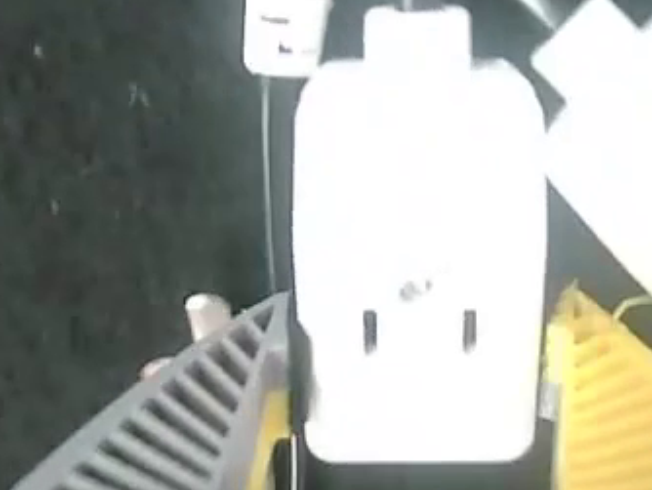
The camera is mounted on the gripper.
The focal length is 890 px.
What distance is pixel <487, 418> from the camera at?
1) 6.5 centimeters 2) 11.0 centimeters
2

Kindly provide the distance between pixel <633, 243> and the white outlet socket at <414, 272>.
2.5 centimeters

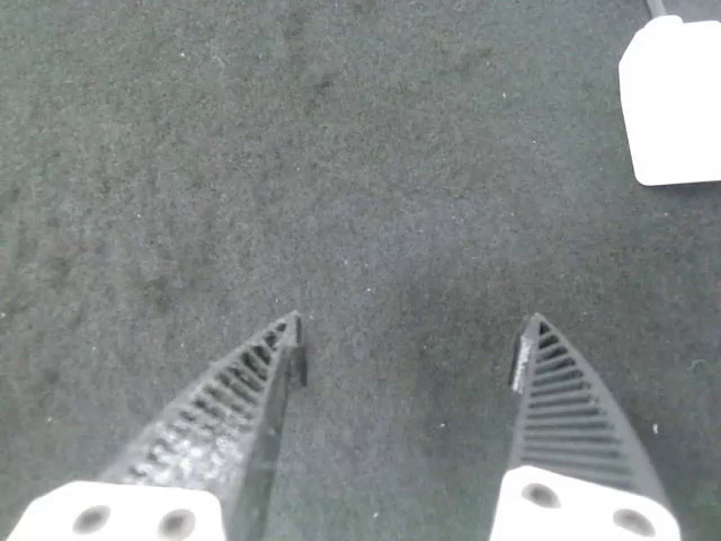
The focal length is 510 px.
What distance is pixel <602, 246> from the camera at?
1) 26.4 centimeters 2) 6.2 centimeters 3) 10.0 centimeters 4) 16.3 centimeters
4

Kindly provide the distance between the white plug at <676, 100> and pixel <602, 246>.
1) 5.0 centimeters 2) 2.3 centimeters
1

